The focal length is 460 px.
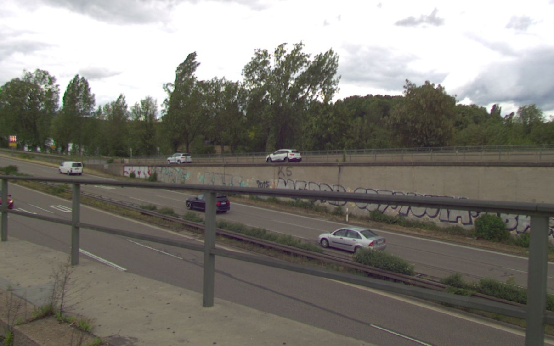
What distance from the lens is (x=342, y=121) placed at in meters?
54.3

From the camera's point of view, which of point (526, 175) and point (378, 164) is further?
point (378, 164)

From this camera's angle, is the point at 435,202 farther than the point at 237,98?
No

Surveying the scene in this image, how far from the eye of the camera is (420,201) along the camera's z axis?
35.7 m

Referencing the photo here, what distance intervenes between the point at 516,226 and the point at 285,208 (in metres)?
20.4

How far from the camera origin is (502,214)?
3162 cm

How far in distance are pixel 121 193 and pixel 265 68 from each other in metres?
27.5

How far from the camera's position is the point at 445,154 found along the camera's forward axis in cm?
4071

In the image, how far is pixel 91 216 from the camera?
122 feet

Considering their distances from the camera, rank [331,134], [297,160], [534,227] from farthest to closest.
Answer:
[331,134], [297,160], [534,227]

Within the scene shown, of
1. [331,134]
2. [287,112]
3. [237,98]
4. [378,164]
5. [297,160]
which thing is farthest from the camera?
[237,98]

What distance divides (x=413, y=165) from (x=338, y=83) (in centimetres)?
3589

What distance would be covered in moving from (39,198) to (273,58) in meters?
36.1

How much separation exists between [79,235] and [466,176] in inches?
1065

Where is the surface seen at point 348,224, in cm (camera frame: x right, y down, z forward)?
(587, 403, 3741)

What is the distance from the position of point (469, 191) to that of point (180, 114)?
44.8m

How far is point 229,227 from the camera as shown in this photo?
2914 centimetres

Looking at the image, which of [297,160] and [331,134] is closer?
[297,160]

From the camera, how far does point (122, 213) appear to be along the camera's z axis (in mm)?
37144

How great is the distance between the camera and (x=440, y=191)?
34.6 meters

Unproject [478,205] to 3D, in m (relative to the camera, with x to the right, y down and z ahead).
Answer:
(14.43, 2.22, 32.64)

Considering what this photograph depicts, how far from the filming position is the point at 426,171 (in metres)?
35.4

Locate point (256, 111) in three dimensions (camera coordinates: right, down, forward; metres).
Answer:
(-2.97, -8.90, 67.31)
